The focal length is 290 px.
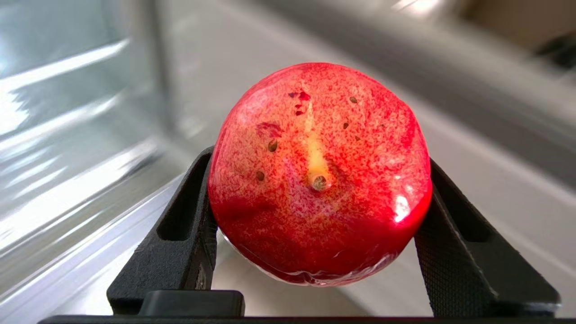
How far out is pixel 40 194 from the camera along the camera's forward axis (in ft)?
1.468

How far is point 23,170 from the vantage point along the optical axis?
433mm

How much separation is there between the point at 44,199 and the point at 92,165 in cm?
8.1

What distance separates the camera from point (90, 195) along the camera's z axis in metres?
0.502

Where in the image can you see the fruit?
[317, 175]

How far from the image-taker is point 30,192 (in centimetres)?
43.8

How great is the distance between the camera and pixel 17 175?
0.429 meters

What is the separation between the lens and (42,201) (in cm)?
45.0

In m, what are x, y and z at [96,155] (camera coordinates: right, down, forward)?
(-0.329, -0.013, 0.499)

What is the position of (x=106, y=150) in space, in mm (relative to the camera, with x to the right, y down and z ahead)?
(-318, -22, 511)

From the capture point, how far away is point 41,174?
1.467 feet

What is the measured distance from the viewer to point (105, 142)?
0.511 metres
